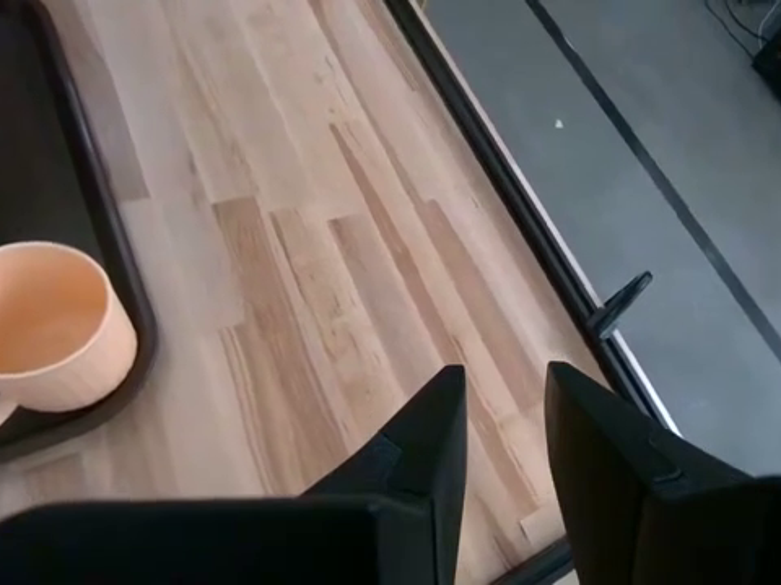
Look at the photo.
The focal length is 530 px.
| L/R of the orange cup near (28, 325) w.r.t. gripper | left |
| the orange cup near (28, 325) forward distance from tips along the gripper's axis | 21.7 centimeters |
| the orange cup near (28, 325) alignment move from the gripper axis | 28.9 centimeters to the left; 8.5 centimeters down |
